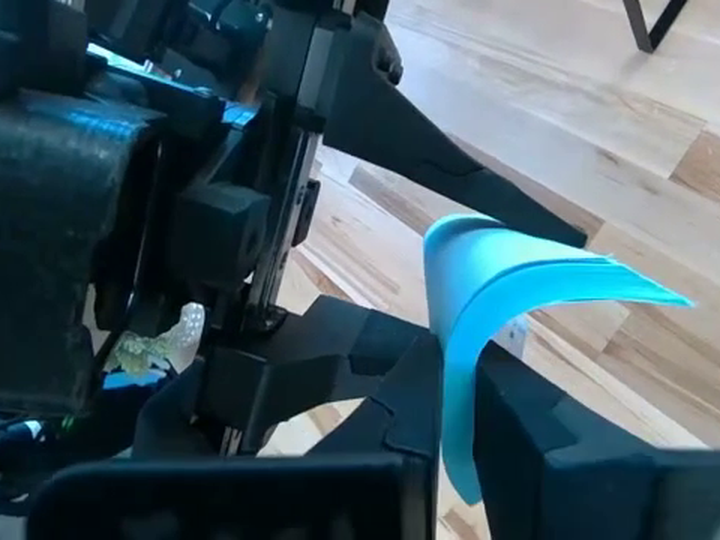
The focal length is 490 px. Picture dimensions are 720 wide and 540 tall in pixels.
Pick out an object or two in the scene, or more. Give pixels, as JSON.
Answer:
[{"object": "curve", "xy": [522, 278]}]

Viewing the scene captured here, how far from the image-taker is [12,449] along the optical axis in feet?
2.269

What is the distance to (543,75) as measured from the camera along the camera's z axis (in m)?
0.368

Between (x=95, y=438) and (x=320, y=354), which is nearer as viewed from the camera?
(x=320, y=354)

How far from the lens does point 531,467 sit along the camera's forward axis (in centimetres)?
6.0

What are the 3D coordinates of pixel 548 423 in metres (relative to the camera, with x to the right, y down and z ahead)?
(0.025, 0.021, 0.063)

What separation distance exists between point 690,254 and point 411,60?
0.290m

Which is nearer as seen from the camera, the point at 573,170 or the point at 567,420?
the point at 567,420

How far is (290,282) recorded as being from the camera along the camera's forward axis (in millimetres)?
510

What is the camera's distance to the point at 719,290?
28.4 cm

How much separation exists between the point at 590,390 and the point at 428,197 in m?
0.203

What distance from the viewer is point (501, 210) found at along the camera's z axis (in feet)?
0.402

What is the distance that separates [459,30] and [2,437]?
29.63 inches

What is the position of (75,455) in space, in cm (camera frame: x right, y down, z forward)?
(-40.1, 26.4, 73.0)

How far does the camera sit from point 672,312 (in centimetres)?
29.8

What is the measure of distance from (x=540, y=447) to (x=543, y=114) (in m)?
0.359

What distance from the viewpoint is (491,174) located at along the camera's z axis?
12.1cm

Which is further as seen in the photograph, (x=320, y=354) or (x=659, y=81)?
(x=659, y=81)
